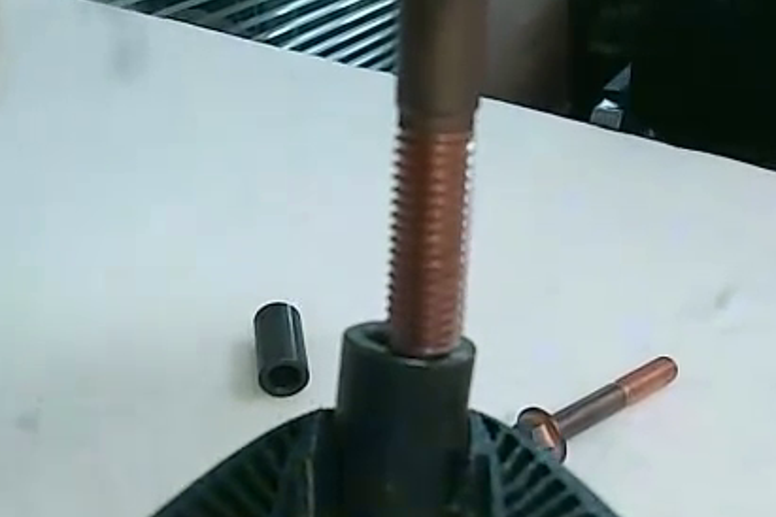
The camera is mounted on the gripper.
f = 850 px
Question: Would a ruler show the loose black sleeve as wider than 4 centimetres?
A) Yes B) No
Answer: B

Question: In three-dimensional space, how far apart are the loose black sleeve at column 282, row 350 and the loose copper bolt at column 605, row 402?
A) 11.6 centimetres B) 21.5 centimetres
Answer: A

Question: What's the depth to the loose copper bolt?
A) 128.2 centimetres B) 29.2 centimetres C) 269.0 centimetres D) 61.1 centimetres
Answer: B

